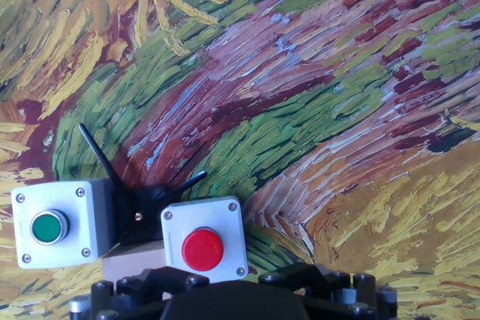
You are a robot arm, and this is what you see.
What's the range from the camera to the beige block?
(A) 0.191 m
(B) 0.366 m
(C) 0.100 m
B
